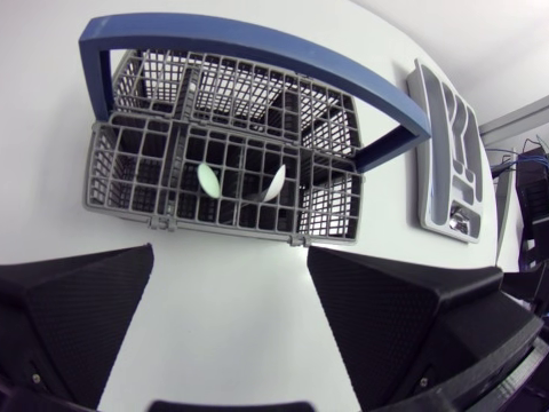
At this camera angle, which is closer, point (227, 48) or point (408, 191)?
point (227, 48)

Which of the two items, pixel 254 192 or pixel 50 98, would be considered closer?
pixel 254 192

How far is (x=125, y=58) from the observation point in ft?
0.515

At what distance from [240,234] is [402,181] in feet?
1.176

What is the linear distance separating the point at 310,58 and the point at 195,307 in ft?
0.882

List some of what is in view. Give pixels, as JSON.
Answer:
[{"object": "basket", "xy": [217, 172]}]

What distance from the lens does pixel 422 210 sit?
0.405 metres

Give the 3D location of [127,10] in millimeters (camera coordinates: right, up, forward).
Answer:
(-218, 307, 271)

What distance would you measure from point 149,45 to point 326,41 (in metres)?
0.435

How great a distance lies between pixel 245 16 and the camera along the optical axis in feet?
1.147

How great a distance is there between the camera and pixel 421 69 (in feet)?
1.427

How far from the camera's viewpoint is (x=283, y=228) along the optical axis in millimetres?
204

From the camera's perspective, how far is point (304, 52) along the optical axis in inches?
3.79

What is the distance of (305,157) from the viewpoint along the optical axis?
8.33 inches

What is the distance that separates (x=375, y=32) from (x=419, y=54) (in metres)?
0.185

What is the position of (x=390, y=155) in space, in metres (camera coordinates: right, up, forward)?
(0.090, 0.037, 0.183)

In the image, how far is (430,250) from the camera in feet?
1.448

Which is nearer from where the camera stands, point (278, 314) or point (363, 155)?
point (363, 155)
